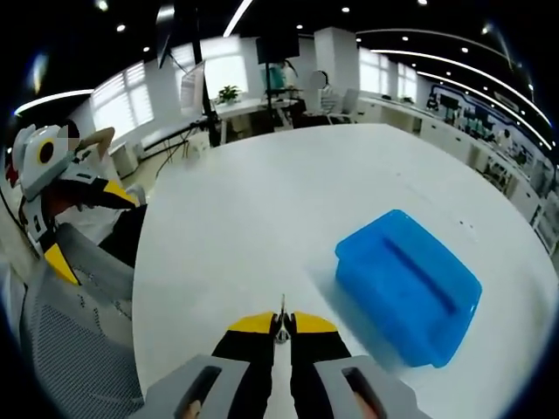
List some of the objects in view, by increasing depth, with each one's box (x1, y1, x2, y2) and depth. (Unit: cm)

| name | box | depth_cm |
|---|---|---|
| white desk | [133, 124, 558, 419] | 29.2 |
| white desk | [141, 116, 206, 150] | 54.0 |
| white desk | [215, 99, 293, 145] | 168.2 |
| gray office chair | [327, 89, 359, 125] | 176.9 |
| green potted plant | [218, 86, 240, 104] | 234.3 |
| white cabinet | [355, 100, 383, 123] | 244.5 |

